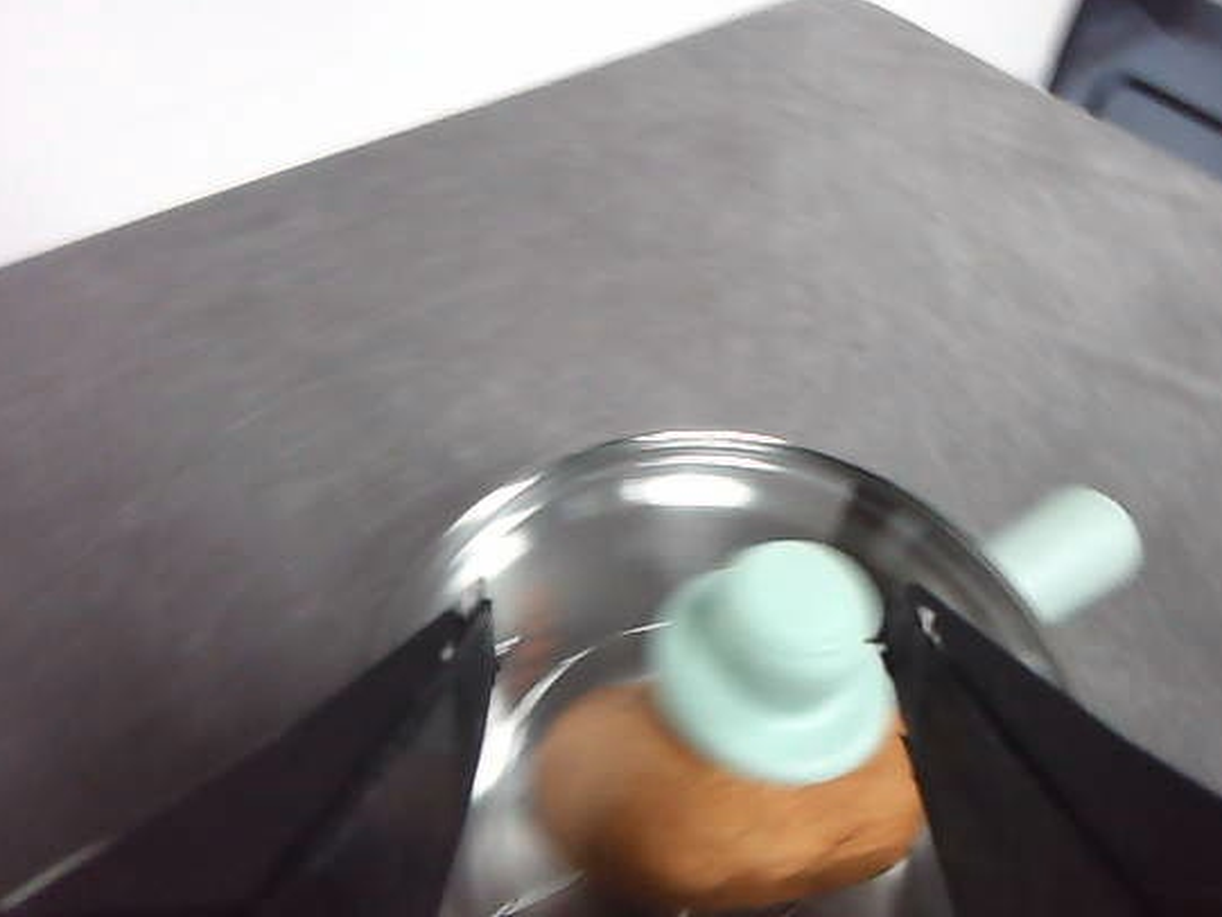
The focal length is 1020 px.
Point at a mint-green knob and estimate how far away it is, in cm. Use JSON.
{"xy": [771, 674], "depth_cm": 19.2}
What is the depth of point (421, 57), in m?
0.590
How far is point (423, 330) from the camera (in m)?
0.490
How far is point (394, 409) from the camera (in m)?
0.452
